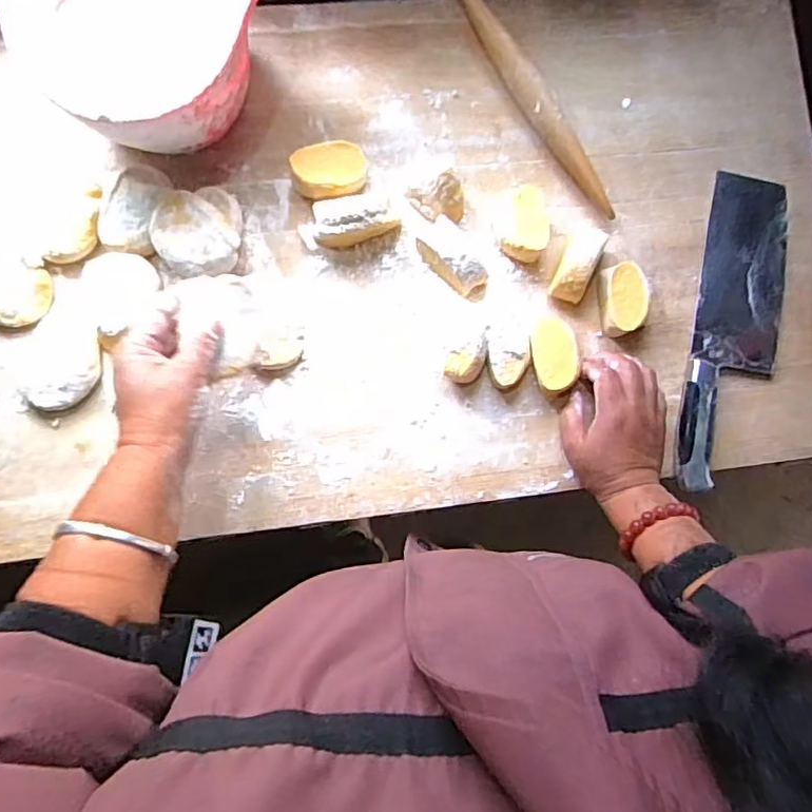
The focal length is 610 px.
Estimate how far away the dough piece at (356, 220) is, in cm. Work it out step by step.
Endpoints: (311, 230), (399, 214)
True size ≈ 7.2 cm
Apparent size = sqrt((399 - 311)^2 + (230 - 214)^2) = 89 px
Distance = focal length * true size / apparent size = 610 * 7.2 / 89 = 49.3 cm
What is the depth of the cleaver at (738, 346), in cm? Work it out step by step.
Endpoints: (752, 176), (706, 492)
True size ≈ 27.1 cm
Apparent size = sqrt((752 - 706)^2 + (492 - 176)^2) = 319 px
Distance = focal length * true size / apparent size = 610 * 27.1 / 319 = 51.8 cm
